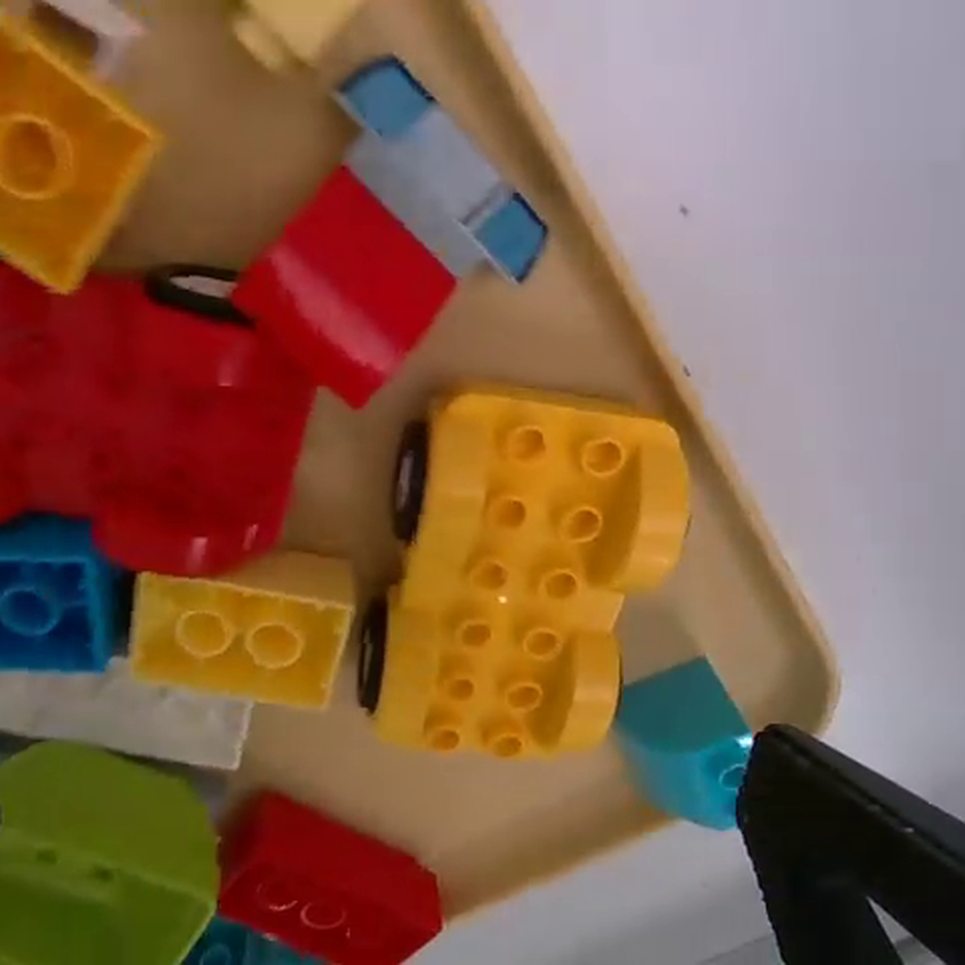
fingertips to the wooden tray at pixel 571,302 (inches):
4.7
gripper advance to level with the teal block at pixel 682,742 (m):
0.085
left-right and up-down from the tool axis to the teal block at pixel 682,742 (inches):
right 3.2 and down 3.0
